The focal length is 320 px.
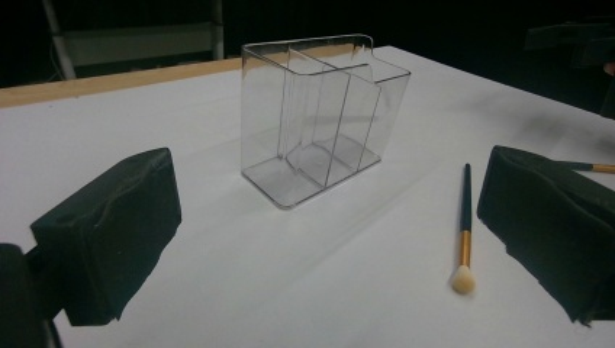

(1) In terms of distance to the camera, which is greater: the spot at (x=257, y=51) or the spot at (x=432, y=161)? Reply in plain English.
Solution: The spot at (x=432, y=161), I'd say.
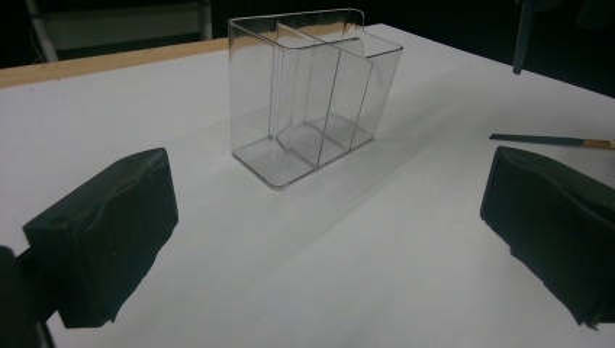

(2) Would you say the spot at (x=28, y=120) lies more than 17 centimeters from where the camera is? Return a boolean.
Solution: True
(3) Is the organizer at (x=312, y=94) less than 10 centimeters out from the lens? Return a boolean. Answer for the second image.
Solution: False
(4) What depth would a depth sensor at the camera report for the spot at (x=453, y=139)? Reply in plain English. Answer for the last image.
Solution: Its depth is about 32.5 centimeters.
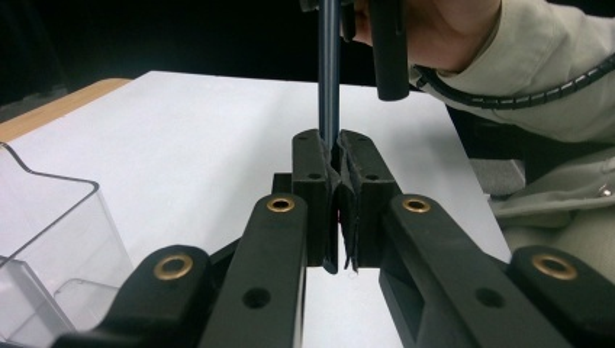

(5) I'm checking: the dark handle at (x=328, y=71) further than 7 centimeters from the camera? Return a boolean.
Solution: True
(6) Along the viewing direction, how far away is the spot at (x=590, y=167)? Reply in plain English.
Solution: 28.5 centimeters, roughly.
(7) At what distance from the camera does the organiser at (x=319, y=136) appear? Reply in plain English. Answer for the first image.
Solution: Its depth is about 21.4 centimeters.
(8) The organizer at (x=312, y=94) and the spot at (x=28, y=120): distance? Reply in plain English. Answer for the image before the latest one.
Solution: It's about 24.1 centimeters.
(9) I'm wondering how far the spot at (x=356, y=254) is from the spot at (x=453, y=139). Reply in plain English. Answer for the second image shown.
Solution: That's roughly 19.7 centimeters.
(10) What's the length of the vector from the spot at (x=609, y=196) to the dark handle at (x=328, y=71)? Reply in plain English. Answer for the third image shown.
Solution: Estimated: 26.0 centimeters.
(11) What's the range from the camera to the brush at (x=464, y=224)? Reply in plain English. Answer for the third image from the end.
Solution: Roughly 23.6 centimeters.
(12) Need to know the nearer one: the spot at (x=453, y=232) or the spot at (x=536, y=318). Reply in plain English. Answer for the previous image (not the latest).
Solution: The spot at (x=536, y=318) sits closer.
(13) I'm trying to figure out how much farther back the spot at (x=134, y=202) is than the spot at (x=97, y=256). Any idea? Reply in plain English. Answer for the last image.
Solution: It's 12.0 centimeters farther away.
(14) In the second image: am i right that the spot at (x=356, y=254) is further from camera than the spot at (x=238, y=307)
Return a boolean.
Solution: True
